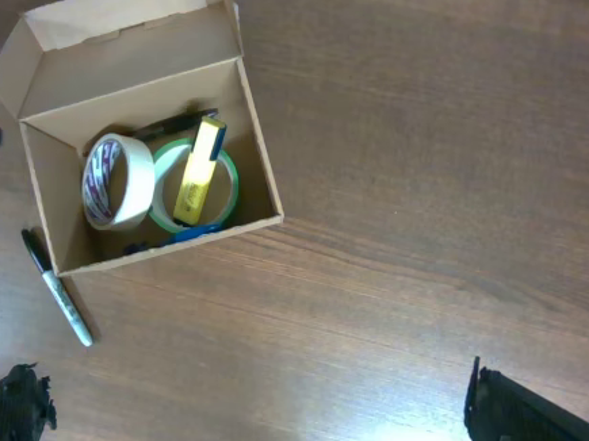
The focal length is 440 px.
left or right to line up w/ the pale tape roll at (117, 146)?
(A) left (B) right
A
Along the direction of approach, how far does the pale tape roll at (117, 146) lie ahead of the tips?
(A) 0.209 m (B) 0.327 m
B
